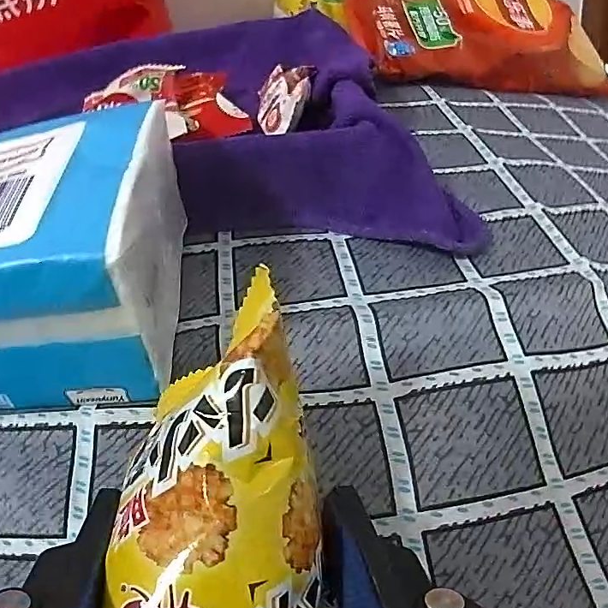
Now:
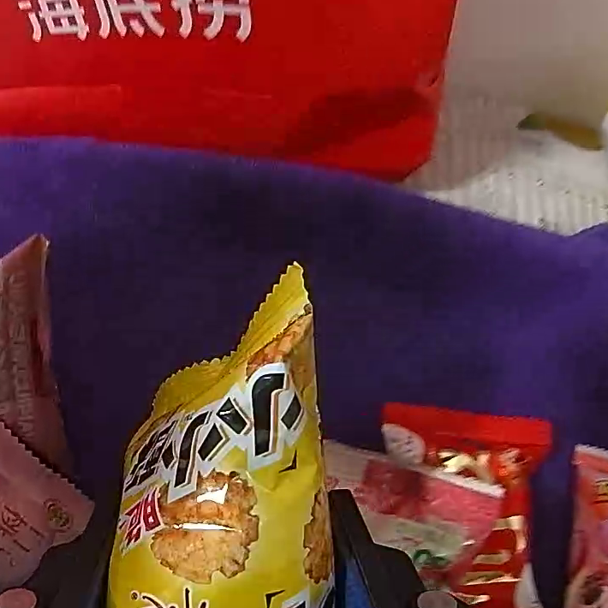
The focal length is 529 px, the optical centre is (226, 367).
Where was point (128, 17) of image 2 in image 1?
[3, 11]
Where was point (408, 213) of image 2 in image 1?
[139, 44]
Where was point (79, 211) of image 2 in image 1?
out of view
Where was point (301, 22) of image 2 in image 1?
out of view
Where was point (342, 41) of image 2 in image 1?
out of view
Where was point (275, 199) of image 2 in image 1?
[78, 62]
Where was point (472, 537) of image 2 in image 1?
[169, 73]
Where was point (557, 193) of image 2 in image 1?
hidden
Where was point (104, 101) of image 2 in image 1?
out of view
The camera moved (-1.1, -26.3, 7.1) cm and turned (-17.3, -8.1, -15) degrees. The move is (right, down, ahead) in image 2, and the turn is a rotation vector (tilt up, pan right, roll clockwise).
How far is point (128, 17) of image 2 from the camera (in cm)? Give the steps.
In image 1: (3, 11)
Lens distortion: too large to triangulate
Depth by eye: about 15.6 cm
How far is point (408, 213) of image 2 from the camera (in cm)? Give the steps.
In image 1: (139, 44)
Lens distortion: too large to triangulate
Depth by eye: about 16.6 cm
